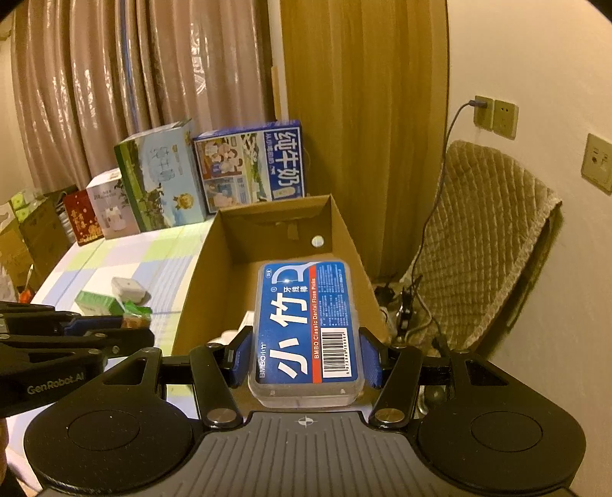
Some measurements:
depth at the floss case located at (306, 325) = 13.0cm
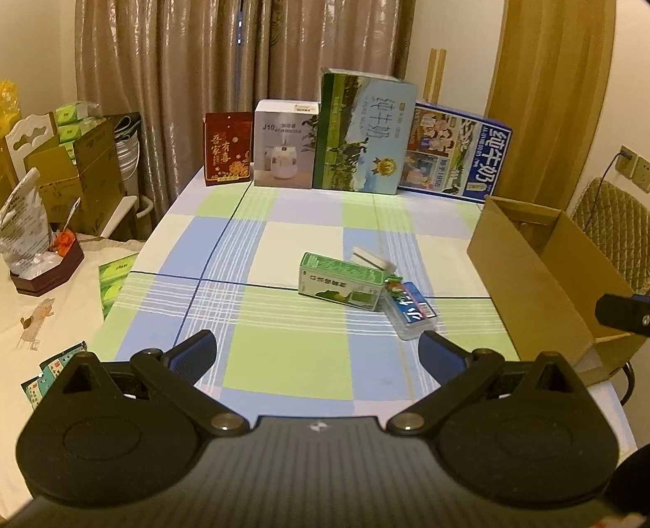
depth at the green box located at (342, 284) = 41.4cm
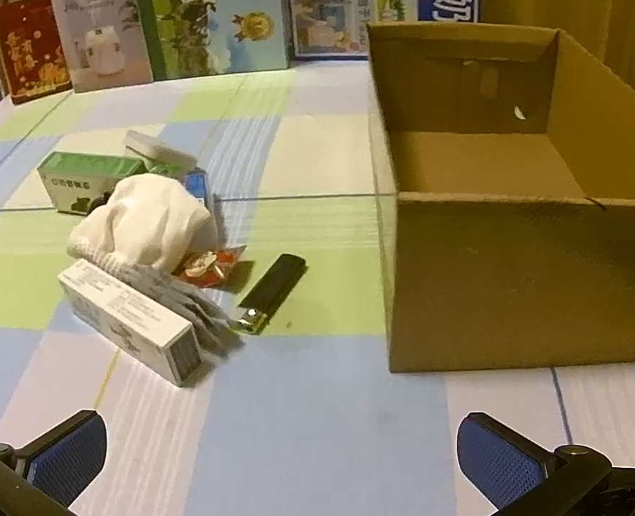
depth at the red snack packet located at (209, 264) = 39.9cm
